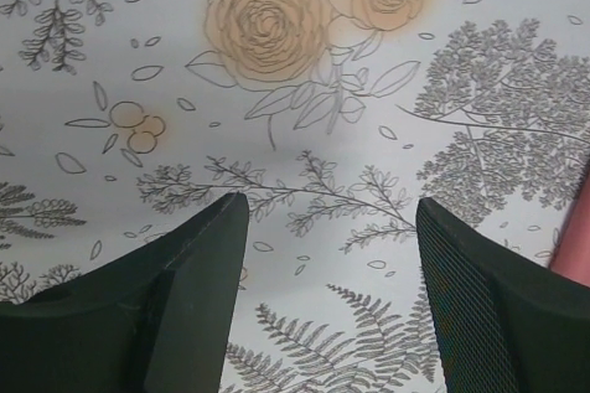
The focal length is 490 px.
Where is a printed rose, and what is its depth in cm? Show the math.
Position in the image: (269, 11)
Edges: (206, 20), (330, 20)
Span in pixels = 330 - 206 = 124 px
Actual span ≈ 3.9 cm
Depth = focal length × actual span / span in pixels = 490 × 3.9 / 124 = 15.4 cm
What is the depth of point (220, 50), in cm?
14.7
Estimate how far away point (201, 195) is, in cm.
16.4
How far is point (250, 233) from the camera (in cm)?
17.6
